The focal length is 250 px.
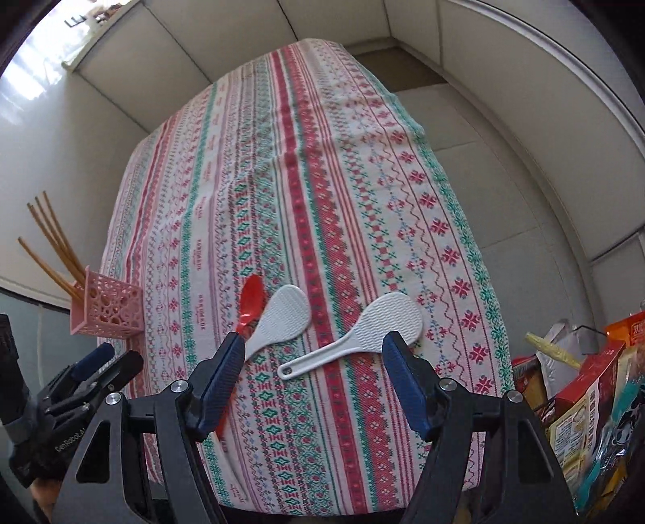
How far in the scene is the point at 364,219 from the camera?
0.751ft

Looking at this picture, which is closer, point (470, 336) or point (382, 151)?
point (470, 336)

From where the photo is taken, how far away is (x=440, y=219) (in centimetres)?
20.4

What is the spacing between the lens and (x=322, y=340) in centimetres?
21.3

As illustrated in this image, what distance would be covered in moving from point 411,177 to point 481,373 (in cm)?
19.5

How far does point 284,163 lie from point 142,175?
1.250ft

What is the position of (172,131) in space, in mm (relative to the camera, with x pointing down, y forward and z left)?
(-326, 432, 329)

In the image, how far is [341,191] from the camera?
244mm

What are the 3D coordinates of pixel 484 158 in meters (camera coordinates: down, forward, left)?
(-0.317, 0.517, -0.472)

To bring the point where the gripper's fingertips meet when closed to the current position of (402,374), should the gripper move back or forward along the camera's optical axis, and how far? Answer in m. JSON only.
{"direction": "back", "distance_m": 0.044}

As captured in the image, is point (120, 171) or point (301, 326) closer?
point (301, 326)

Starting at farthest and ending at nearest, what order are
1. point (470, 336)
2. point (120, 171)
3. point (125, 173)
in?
point (120, 171) → point (125, 173) → point (470, 336)

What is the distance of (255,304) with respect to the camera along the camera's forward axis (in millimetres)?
239

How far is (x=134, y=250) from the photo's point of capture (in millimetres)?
338

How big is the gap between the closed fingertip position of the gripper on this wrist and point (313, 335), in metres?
0.089

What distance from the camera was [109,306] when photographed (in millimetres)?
240

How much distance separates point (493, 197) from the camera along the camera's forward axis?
19.17 inches

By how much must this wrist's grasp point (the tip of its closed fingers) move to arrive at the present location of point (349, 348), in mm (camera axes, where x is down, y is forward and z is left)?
(27, 68, -28)

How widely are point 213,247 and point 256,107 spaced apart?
26.1cm

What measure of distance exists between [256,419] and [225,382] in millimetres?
165

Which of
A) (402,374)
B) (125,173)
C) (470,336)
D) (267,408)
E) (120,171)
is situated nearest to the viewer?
(402,374)

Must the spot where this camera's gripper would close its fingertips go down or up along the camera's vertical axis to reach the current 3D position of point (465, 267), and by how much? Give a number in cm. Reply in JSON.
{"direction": "up", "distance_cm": 4.0}

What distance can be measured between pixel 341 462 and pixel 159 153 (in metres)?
0.621

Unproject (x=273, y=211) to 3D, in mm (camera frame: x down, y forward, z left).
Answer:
(-67, 264, 46)

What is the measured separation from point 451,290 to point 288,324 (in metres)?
0.148

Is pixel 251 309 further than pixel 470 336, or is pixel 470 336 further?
pixel 251 309

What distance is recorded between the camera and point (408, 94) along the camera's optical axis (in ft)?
2.143
